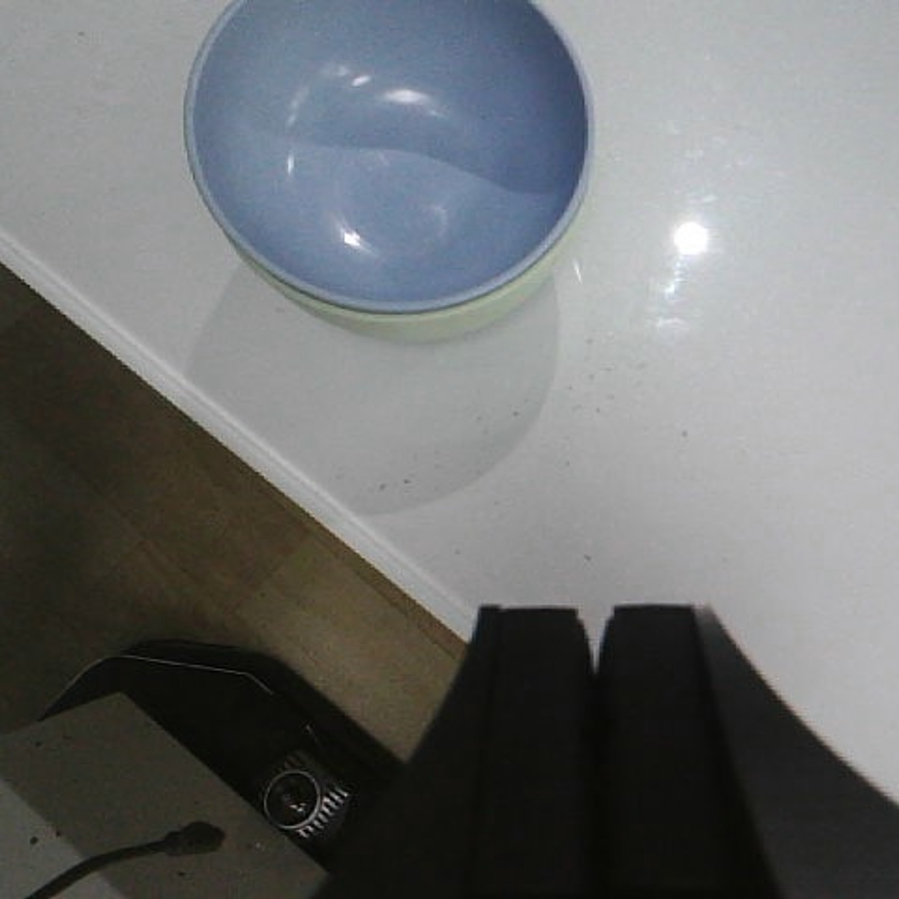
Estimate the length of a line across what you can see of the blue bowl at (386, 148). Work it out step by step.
Real size ≈ 13.1 cm
Opposite edges: (190, 158), (587, 158)
Size in the image = 587 - 190 = 397 px
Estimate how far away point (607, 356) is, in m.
0.365
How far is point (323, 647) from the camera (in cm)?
108.6
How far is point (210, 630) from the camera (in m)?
1.090
